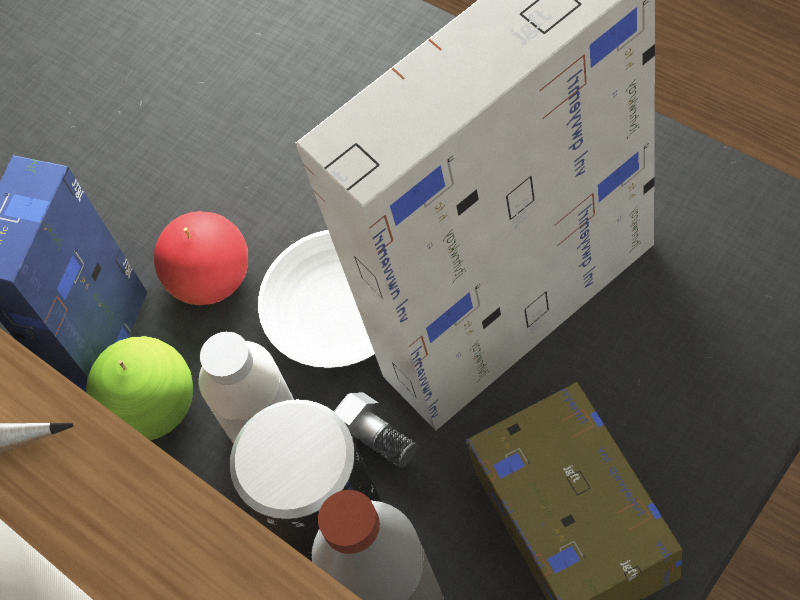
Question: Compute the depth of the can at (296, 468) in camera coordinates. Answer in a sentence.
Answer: Looking through the camera, the can at (296, 468) is about 0.855 m away.

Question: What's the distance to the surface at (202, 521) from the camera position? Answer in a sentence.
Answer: The estimated depth of the surface at (202, 521) from the camera is 0.641 m.

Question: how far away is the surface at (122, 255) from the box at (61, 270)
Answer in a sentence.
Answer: As the crow flies, the box at (61, 270) to the surface at (122, 255) is 0.081 m.

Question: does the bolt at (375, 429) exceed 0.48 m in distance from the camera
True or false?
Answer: True

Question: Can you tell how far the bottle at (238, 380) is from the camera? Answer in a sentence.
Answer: The bottle at (238, 380) appears at a camera distance of 0.902 m.

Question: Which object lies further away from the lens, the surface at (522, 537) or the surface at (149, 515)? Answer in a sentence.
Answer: Between the surface at (522, 537) and the surface at (149, 515), the more distant from the lens is the surface at (522, 537).

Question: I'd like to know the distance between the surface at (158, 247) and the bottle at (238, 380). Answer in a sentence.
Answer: The straight-line distance between the surface at (158, 247) and the bottle at (238, 380) is 0.153 m.

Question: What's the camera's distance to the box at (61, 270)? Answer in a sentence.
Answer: The box at (61, 270) lies at roughly 0.929 m from the camera.

